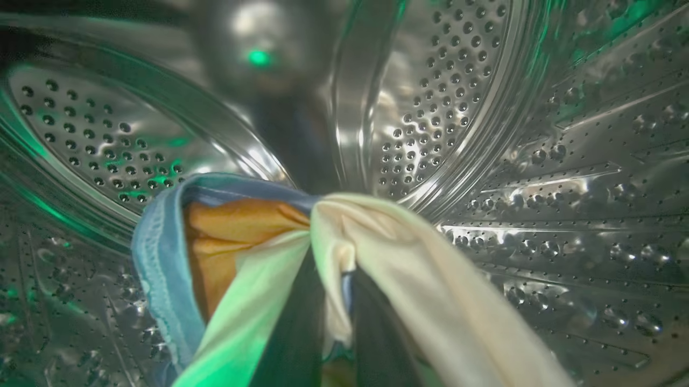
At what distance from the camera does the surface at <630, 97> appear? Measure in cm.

17.2 centimetres or so.

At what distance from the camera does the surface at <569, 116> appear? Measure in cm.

21.1 centimetres or so.

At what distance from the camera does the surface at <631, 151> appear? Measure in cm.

17.2 centimetres or so.

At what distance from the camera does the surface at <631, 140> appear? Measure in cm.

17.1 centimetres or so.

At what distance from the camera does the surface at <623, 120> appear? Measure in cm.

17.7 centimetres or so.

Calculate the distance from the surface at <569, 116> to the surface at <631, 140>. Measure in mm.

It's about 49 millimetres.

